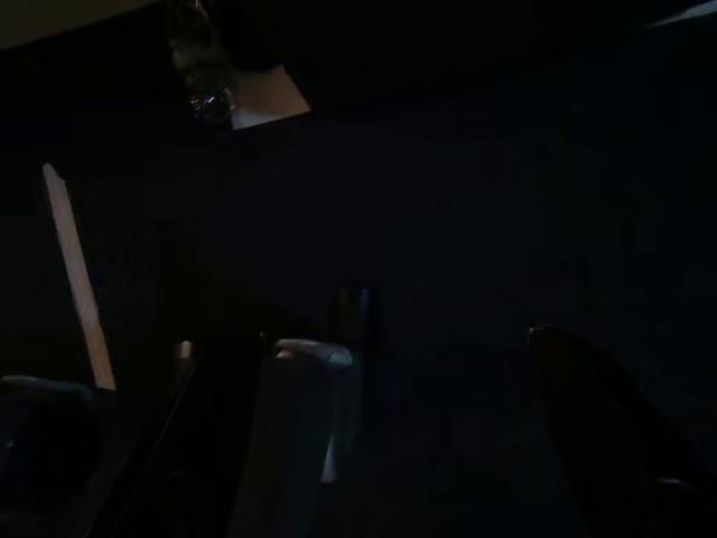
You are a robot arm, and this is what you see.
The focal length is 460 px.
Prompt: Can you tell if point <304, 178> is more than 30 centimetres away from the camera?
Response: yep

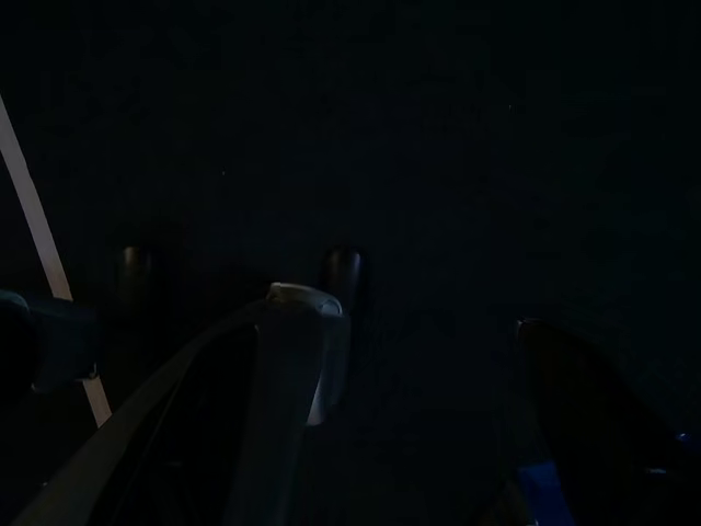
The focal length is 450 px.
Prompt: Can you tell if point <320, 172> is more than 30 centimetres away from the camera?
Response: yep

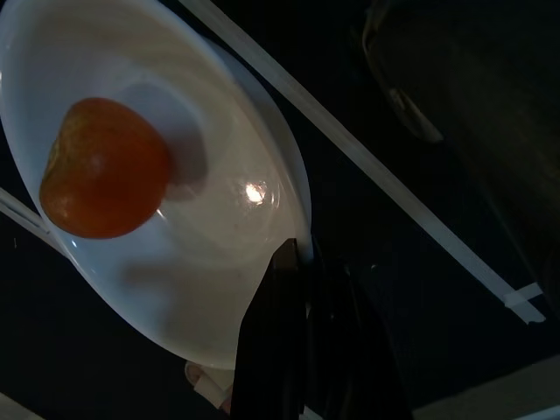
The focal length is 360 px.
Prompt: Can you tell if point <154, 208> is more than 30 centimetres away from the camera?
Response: nope

